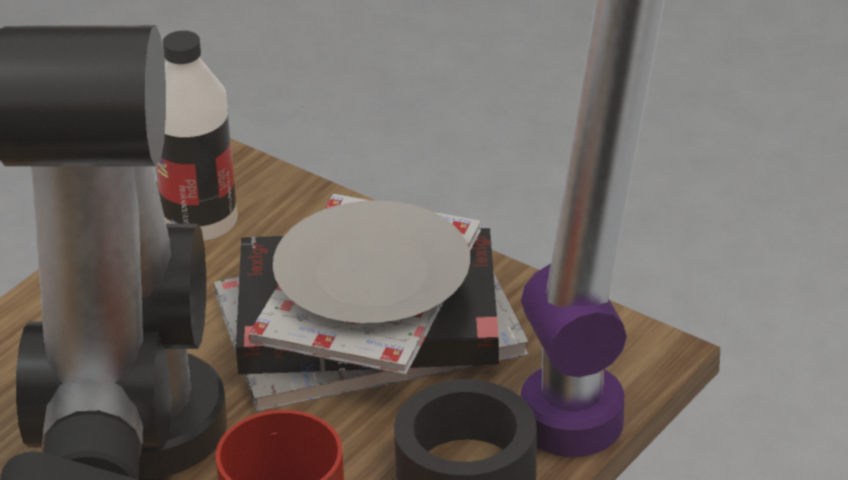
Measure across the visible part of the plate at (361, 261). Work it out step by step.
Physical size ~ 15.4 cm
Endpoints: (273, 261), (469, 261)
Size in pixels = 469 - 273 = 196 px
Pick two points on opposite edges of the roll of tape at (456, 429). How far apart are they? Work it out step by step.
Physical size ~ 10.3 cm
Endpoints: (394, 429), (535, 429)
Size in pixels = 535 - 394 = 141 px
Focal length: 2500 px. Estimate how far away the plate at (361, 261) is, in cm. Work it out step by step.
Depth = focal length * physical size / size in pixels = 2500 * 15.4 / 196 = 196.4 cm
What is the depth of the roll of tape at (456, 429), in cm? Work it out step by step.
Depth = focal length * physical size / size in pixels = 2500 * 10.3 / 141 = 182.6 cm
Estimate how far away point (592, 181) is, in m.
1.73
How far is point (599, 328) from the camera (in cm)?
179.9
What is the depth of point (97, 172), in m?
1.62
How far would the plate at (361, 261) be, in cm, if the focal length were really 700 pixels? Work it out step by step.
Depth = focal length * physical size / size in pixels = 700 * 15.4 / 196 = 55.0 cm
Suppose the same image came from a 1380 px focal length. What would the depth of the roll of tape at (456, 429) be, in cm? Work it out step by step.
Depth = focal length * physical size / size in pixels = 1380 * 10.3 / 141 = 100.8 cm
